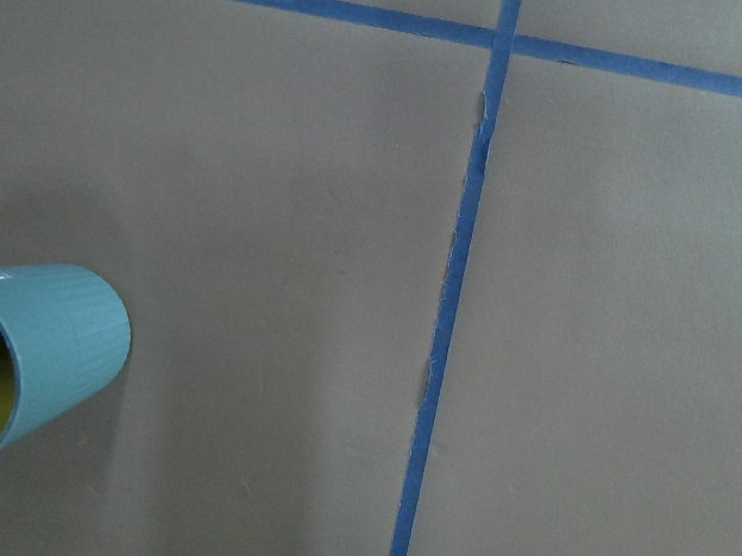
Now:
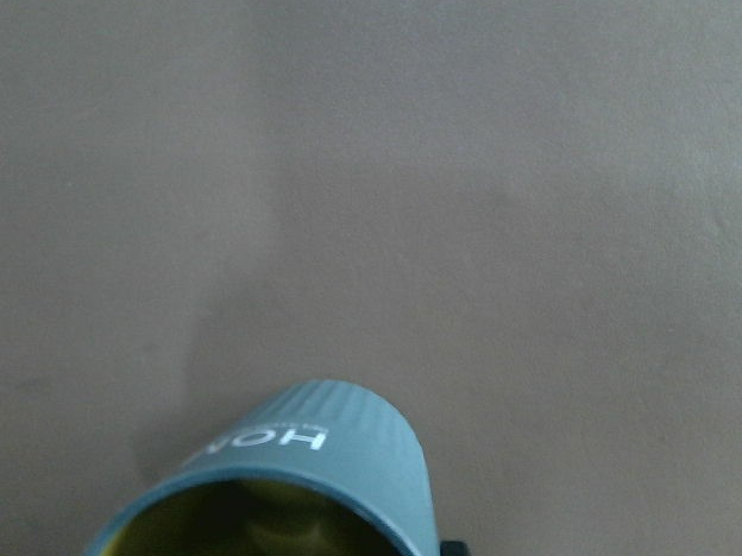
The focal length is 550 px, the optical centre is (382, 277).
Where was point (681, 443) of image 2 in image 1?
[290, 335]
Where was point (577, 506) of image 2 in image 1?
[218, 368]
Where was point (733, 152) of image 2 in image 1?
[345, 145]
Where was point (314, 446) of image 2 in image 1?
out of view
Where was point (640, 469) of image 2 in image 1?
[261, 348]
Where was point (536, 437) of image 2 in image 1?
[196, 319]
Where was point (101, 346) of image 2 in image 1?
out of view
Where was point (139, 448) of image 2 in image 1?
out of view
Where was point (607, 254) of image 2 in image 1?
[254, 203]
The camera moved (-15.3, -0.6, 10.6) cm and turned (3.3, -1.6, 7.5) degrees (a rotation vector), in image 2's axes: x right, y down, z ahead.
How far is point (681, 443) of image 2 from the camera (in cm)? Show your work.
In image 1: (290, 335)
Lens distortion: small
With the camera's turn undone = (290, 335) rotated by (-3.3, 1.6, -7.5) degrees = (315, 377)
Disparity in x = 315 − 681 = -366 px
Pixels from centre = 315 − 382 = -67 px
Depth = (focal length × move right − pixels from centre × move ahead) / disparity = (550 × (-15.3) − (-67) × 10.6) / (-366) = (-8415 − (-710.2)) / (-366) = -7704.8 / (-366) = 21.1 cm
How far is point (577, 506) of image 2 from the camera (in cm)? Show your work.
In image 1: (218, 368)
Lens distortion: small
With the camera's turn undone = (218, 368) rotated by (-3.3, 1.6, -7.5) degrees = (248, 420)
Disparity in x = 248 − 577 = -329 px
Pixels from centre = 248 − 382 = -134 px
Depth = (focal length × move right − pixels from centre × move ahead) / disparity = (550 × (-15.3) − (-134) × 10.6) / (-329) = (-8415 − (-1420.4)) / (-329) = -6994.6 / (-329) = 21.3 cm
